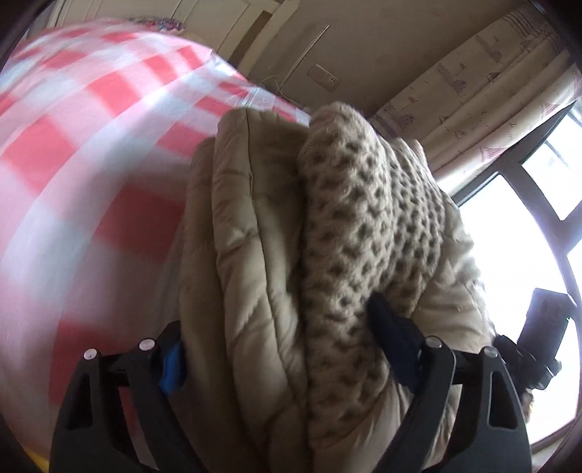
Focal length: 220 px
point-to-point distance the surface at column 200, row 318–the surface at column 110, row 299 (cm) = 7.1
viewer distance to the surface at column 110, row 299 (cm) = 9.6
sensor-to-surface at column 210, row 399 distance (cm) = 7.0
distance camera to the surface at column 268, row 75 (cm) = 88.0
